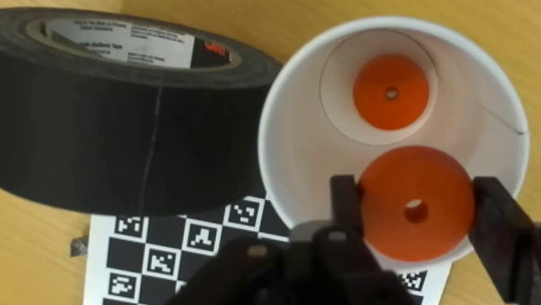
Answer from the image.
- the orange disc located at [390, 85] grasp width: 1.5 in
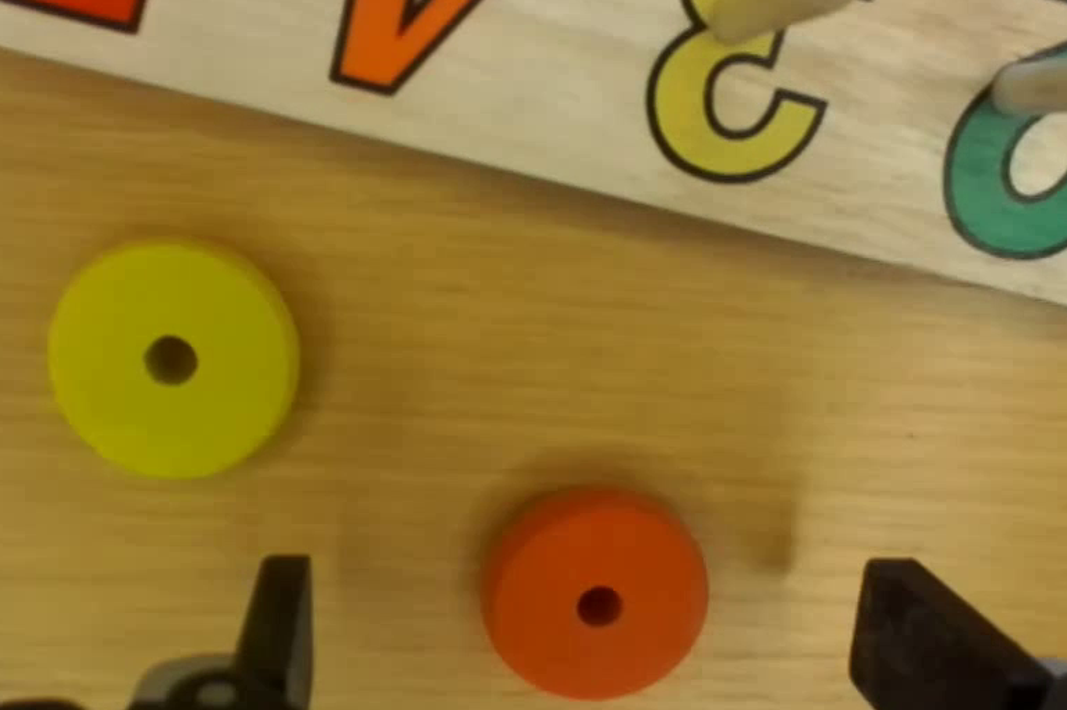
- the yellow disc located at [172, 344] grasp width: 1.5 in
